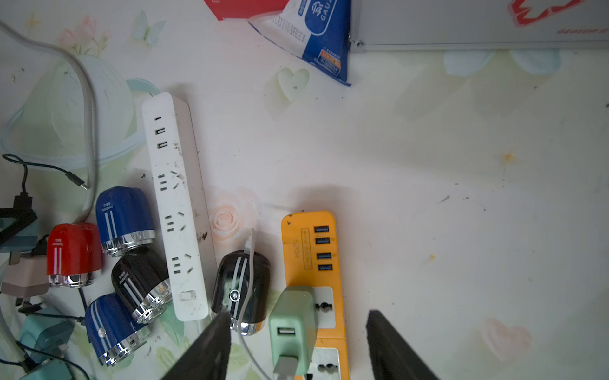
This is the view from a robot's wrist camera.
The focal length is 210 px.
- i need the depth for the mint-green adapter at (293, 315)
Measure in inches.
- That's 5.8 inches.
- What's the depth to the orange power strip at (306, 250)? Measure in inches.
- Looks like 7.6 inches.
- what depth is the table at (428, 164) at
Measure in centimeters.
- Looks like 20.1 centimeters.
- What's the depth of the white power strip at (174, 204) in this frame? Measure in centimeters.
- Depth: 22.7 centimeters.
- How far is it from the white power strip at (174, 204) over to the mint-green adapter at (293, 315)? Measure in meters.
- Around 0.166 meters, point to point.
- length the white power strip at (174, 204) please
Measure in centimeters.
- close to 23.0 centimeters
